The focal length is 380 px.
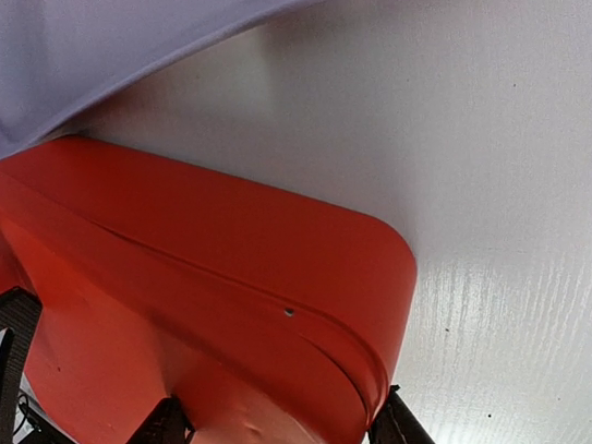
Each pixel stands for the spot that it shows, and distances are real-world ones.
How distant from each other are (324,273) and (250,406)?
0.111 ft

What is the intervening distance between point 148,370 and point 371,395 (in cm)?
5.7

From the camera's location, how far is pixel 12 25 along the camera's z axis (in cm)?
14.4

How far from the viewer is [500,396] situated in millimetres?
119

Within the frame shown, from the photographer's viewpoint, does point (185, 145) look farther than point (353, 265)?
Yes

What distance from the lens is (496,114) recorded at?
0.283ft

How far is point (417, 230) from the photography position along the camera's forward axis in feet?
0.357

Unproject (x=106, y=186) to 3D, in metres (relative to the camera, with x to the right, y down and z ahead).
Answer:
(-0.061, -0.012, 0.110)

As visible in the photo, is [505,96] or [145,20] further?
[145,20]

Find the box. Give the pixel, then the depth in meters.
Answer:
(207,290), 0.081 meters

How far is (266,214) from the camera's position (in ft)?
0.347

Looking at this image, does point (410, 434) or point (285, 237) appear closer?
point (410, 434)

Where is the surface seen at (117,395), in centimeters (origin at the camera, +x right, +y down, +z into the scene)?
(-5.9, 5.8, 10.6)

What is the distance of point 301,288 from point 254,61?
0.069 m

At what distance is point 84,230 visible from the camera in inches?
3.48

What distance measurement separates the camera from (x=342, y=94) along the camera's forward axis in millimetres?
100

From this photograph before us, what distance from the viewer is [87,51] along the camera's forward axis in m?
0.129
